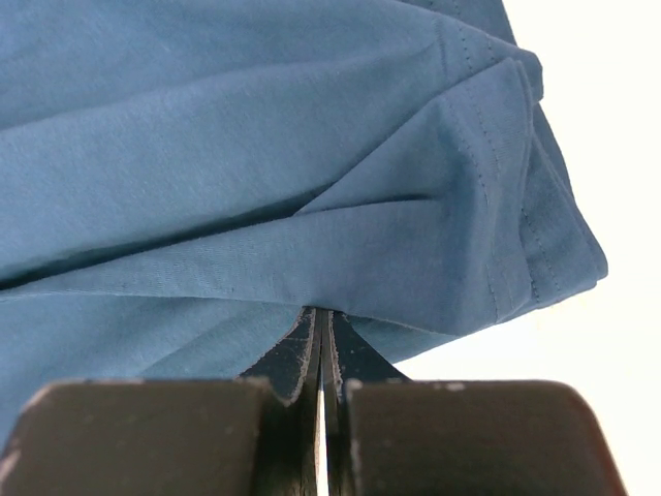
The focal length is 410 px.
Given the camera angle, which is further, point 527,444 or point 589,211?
point 589,211

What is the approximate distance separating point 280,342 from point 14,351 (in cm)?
10.7

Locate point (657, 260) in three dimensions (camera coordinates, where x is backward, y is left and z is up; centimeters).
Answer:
(-13.4, -11.0, -0.4)

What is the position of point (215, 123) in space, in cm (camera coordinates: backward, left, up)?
(-13.1, 3.7, 4.1)

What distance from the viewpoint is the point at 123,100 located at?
0.442 feet

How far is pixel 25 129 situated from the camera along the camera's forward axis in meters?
0.13

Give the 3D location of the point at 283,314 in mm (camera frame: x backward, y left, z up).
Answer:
(-142, 16, -23)

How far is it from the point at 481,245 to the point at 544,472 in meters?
0.11

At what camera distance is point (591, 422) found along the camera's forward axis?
0.03 metres

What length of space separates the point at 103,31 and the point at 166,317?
0.10 m

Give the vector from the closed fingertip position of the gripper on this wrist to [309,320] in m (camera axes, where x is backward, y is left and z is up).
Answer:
(0.033, 0.004, 0.000)

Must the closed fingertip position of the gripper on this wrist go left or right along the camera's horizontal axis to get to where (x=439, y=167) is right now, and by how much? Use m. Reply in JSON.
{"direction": "right", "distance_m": 0.039}

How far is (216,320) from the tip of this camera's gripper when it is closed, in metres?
0.04

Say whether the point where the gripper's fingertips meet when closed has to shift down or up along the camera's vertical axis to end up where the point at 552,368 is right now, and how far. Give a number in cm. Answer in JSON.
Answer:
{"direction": "down", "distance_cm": 2.3}

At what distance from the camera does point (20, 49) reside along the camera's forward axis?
14.0 centimetres

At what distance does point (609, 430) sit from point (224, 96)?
17.9 cm

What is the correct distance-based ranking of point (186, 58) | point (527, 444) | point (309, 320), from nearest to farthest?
1. point (527, 444)
2. point (309, 320)
3. point (186, 58)

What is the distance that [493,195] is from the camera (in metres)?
0.13

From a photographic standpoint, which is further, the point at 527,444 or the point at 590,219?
the point at 590,219

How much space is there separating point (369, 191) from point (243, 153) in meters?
0.04

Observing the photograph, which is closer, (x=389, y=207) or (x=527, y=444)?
(x=527, y=444)

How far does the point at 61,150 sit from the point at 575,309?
0.18 m

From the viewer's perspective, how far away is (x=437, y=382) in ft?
0.11

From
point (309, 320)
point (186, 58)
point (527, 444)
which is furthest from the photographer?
point (186, 58)

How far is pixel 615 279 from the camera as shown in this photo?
0.14 m

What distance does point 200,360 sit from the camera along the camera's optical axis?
14.6 cm

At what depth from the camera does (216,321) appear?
0.14m
